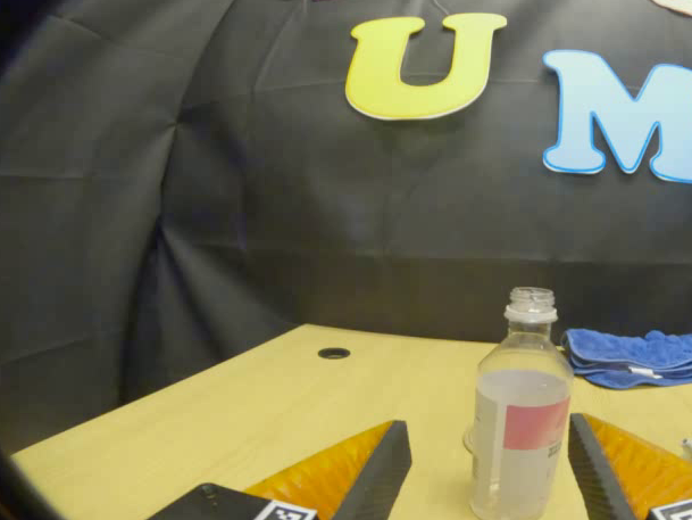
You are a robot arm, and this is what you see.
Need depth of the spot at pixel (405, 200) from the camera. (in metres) 0.666
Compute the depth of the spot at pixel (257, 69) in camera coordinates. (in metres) 0.795
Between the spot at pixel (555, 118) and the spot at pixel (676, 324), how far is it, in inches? 21.1
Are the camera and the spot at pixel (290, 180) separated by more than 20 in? yes
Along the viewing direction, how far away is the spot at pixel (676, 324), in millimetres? 474
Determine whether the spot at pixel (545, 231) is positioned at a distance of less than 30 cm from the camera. no
